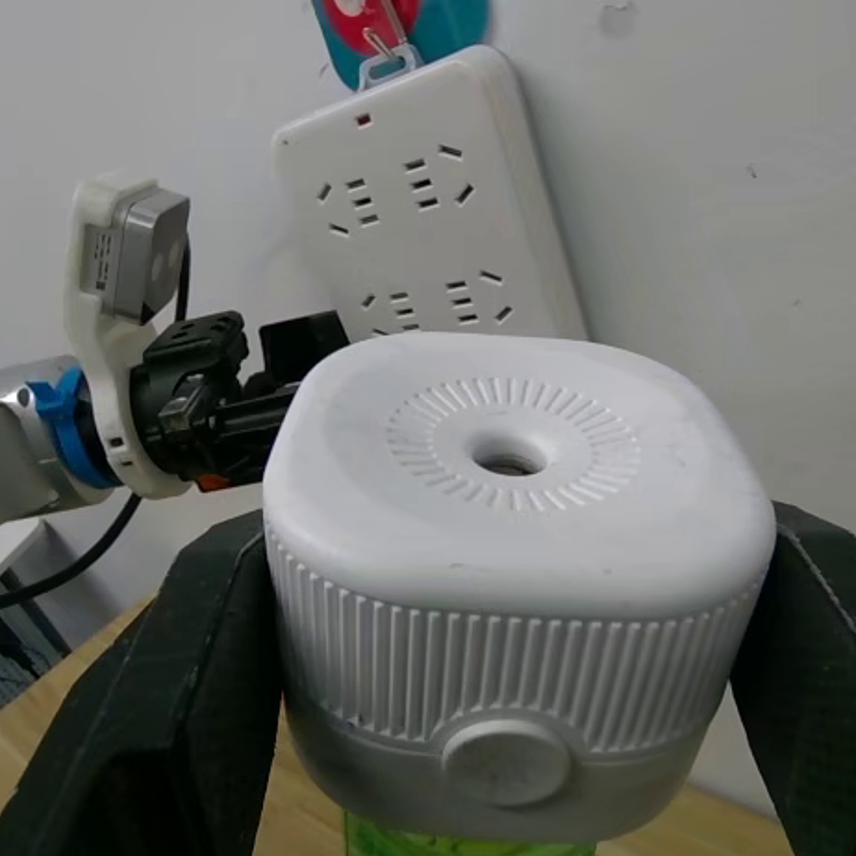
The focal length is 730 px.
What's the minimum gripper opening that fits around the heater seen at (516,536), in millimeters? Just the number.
49
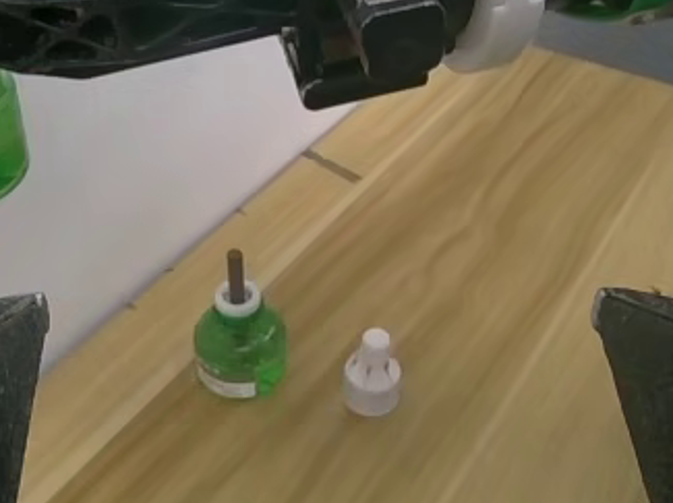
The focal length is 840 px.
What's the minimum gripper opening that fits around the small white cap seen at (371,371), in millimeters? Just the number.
25
